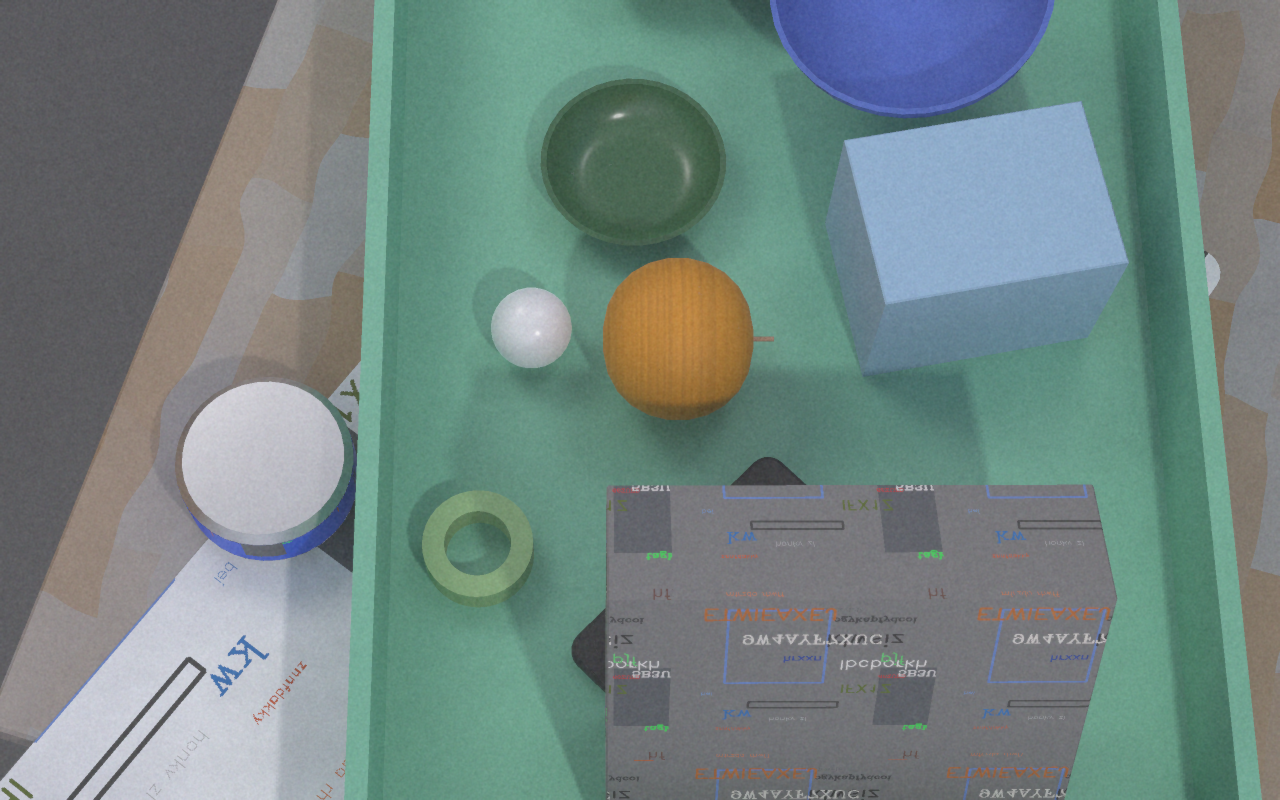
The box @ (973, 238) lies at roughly 104 cm from the camera.
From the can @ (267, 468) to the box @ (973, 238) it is 35 cm.
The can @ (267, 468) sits 106 cm from the camera.
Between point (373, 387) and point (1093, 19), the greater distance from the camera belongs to point (1093, 19).
